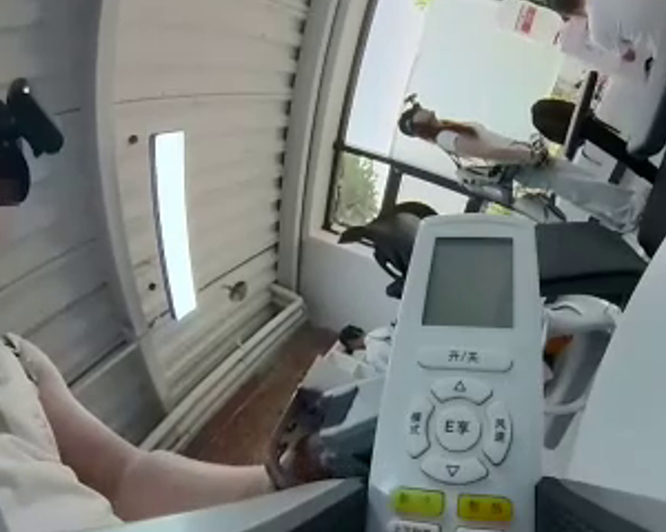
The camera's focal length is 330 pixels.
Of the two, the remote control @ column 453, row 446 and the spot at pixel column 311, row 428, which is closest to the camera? The remote control @ column 453, row 446.
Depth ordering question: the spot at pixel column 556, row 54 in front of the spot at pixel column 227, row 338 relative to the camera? Yep.
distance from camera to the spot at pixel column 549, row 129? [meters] 2.15 metres.
